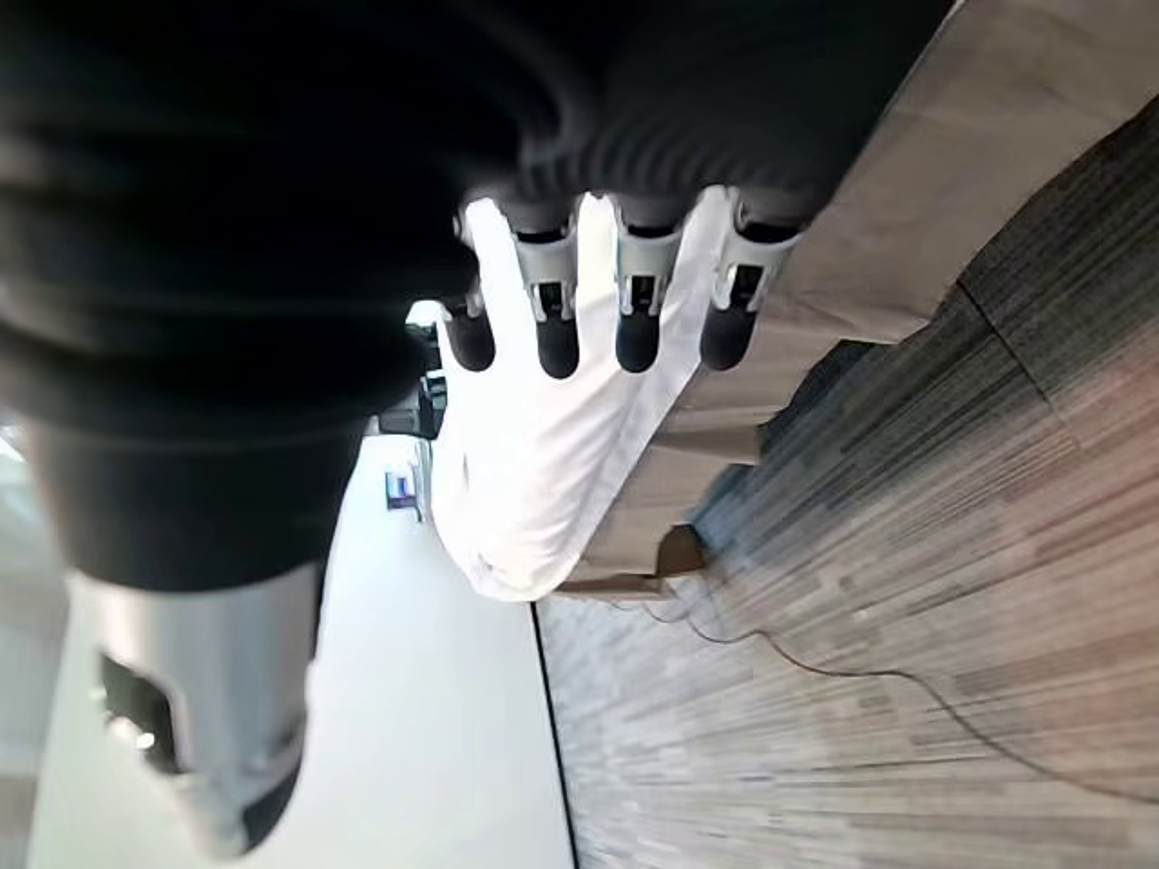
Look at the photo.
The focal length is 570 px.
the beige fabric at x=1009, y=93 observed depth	15 in
